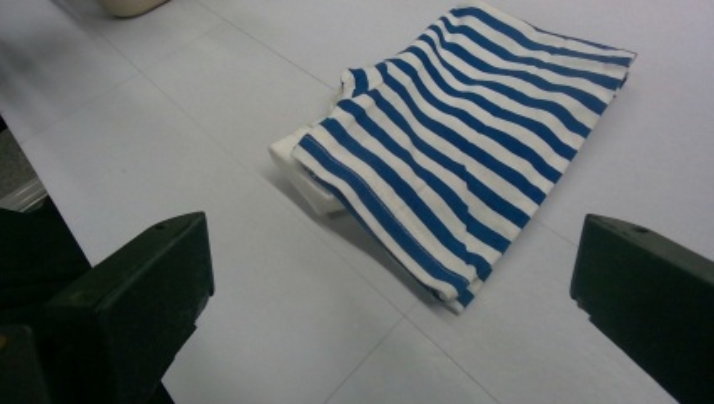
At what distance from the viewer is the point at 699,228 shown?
0.20 metres

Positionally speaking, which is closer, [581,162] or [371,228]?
[371,228]

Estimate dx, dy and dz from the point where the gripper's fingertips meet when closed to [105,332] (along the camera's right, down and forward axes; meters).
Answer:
(-0.047, 0.013, -0.057)

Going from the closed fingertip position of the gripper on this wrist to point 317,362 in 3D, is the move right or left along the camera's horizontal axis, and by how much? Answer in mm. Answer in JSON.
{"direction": "left", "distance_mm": 28}

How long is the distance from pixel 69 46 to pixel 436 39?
1.125 ft

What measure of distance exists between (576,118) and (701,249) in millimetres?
94

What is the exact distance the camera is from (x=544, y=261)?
0.642ft

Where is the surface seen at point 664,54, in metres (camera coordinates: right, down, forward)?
(0.227, -0.108, 0.268)

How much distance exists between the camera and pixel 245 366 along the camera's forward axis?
0.601 ft

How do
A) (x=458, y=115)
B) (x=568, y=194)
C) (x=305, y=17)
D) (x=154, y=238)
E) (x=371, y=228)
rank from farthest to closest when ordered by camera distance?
1. (x=305, y=17)
2. (x=458, y=115)
3. (x=568, y=194)
4. (x=371, y=228)
5. (x=154, y=238)

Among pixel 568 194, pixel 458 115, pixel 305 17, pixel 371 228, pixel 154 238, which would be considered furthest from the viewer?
pixel 305 17

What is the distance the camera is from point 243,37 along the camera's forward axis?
1.079 ft

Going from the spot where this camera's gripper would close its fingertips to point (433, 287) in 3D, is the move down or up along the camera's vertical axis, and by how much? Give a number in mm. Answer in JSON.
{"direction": "down", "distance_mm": 35}

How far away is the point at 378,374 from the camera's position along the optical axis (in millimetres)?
175

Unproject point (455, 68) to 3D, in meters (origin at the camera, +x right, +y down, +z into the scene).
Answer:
(0.073, -0.098, 0.268)

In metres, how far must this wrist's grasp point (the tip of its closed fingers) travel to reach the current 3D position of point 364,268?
0.10

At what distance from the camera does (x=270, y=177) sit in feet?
0.80

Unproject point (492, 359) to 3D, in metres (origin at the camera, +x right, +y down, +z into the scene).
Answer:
(0.065, 0.075, 0.174)

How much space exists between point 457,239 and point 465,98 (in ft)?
0.34

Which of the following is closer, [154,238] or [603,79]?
[154,238]

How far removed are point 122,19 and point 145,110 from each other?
0.480ft

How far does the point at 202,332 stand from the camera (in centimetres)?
19.4

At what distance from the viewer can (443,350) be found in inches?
7.00

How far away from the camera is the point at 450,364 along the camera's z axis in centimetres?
17.5

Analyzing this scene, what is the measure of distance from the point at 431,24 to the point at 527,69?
8.4cm

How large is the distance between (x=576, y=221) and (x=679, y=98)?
129 mm
